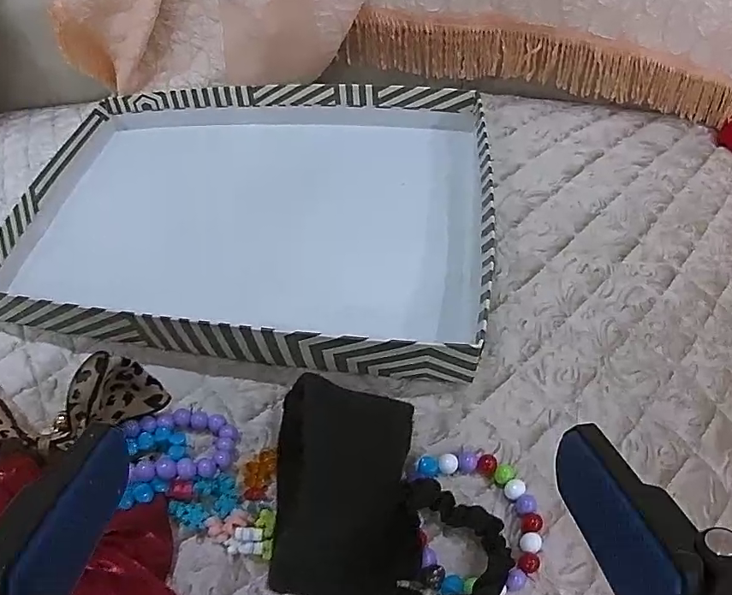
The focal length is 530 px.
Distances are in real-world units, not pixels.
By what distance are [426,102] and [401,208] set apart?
3.96 inches

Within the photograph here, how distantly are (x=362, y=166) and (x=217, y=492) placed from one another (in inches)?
9.73

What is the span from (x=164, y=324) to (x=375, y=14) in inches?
11.87

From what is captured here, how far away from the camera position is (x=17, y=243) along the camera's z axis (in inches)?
12.97

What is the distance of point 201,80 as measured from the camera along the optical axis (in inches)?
17.66

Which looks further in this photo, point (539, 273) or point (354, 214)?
point (354, 214)

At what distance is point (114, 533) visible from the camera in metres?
0.20

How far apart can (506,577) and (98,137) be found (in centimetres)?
45.0

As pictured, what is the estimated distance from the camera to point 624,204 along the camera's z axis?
0.34 metres

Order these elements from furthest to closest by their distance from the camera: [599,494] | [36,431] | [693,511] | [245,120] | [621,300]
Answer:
[245,120]
[621,300]
[36,431]
[693,511]
[599,494]

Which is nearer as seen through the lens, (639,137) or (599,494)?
(599,494)

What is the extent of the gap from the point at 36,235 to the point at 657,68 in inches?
21.35

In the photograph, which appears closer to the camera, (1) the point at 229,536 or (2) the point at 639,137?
(1) the point at 229,536

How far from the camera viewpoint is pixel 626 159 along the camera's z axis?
37.7cm

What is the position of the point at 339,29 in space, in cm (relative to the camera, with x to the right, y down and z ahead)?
(-1.9, -21.9, 39.3)

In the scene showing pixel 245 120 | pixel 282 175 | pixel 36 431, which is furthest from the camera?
pixel 245 120

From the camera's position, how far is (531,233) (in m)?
0.33

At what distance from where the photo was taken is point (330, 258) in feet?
1.05

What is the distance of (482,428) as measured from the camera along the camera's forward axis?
24.9 cm

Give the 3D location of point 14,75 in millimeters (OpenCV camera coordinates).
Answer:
(-446, -284, 523)

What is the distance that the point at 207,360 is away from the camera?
0.28m

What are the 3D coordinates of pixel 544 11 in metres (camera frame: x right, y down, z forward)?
(0.150, -0.231, 0.369)

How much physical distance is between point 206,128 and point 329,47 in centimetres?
12.6
